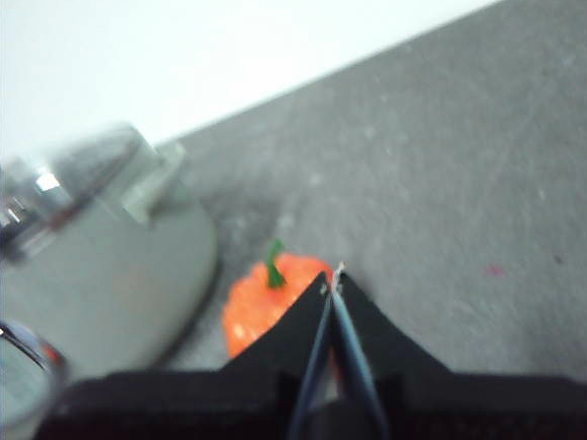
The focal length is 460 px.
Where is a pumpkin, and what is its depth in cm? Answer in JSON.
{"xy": [265, 303], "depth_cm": 27.8}
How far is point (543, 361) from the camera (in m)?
0.230
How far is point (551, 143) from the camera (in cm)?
36.3
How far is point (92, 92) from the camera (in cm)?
83.5
